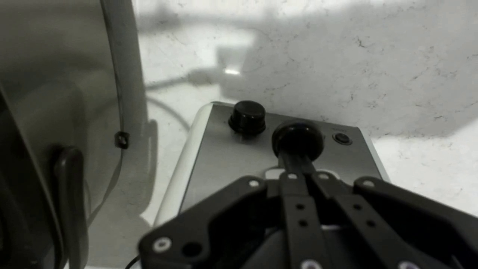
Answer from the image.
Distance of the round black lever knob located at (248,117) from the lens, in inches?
7.9 inches
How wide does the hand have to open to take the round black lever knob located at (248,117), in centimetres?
2.6 centimetres
